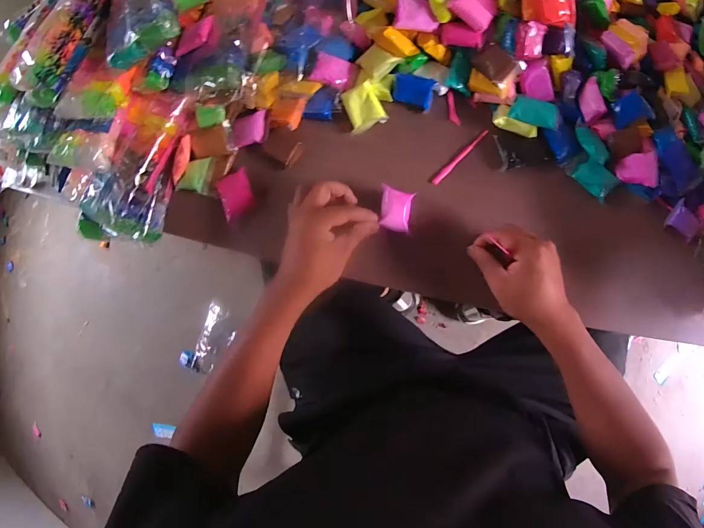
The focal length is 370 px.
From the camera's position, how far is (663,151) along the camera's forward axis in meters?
0.366

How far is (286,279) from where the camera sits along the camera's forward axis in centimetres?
41.4

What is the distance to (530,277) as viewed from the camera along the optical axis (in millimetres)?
359

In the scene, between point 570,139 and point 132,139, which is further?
point 132,139

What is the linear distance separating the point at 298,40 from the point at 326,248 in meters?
0.315

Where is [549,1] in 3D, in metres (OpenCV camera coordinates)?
(0.240, -0.336, 0.335)

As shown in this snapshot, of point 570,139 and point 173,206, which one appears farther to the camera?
point 173,206

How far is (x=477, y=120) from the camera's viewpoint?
0.457m

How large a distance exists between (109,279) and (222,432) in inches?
54.34

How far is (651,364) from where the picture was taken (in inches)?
35.52

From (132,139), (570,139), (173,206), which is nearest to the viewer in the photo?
(570,139)

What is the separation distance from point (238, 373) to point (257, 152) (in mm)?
296

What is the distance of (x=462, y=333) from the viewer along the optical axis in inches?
40.93

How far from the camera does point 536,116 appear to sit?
1.317 feet

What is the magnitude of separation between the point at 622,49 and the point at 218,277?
1.484 m

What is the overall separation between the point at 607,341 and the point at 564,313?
0.219 metres

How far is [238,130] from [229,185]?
0.281 feet

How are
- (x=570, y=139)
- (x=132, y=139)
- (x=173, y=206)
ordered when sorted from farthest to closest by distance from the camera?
(x=173, y=206) > (x=132, y=139) > (x=570, y=139)

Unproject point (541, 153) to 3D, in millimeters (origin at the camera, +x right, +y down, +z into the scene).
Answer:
(244, -144, 423)

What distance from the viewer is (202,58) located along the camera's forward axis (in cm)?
42.2

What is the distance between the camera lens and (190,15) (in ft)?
1.400

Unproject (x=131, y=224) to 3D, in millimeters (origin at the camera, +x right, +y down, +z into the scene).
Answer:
(-332, -55, 485)
